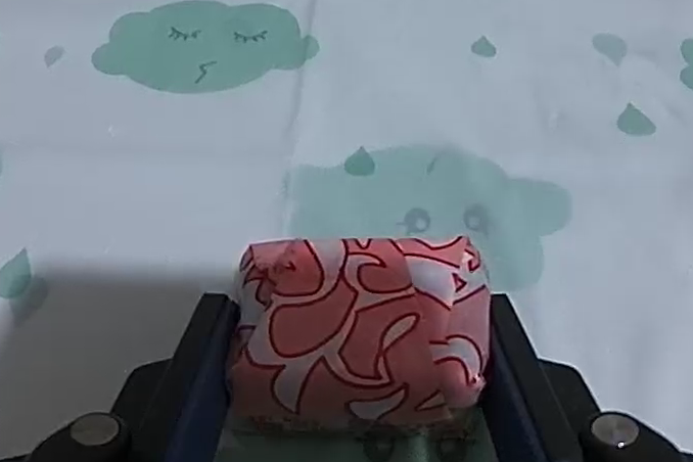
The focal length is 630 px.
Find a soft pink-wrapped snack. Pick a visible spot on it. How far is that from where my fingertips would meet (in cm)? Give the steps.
Where the fingertips would meet: at (356, 316), depth ≈ 12.9 cm
Soft pink-wrapped snack: at (354, 333), depth ≈ 10.0 cm
Forward = object depth − fingertip depth = 10.0 − 12.9 = -2.9 cm
Right of the fingertips ≈ -0.1 cm
Down from the fingertips ≈ -0.5 cm
Straight-line distance = √(forward² + right² + down²) = √((-2.9)² + (-0.1)² + (-0.5)²) = 2.9 cm
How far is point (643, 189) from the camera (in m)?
0.147
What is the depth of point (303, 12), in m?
0.197
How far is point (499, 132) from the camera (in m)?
0.161
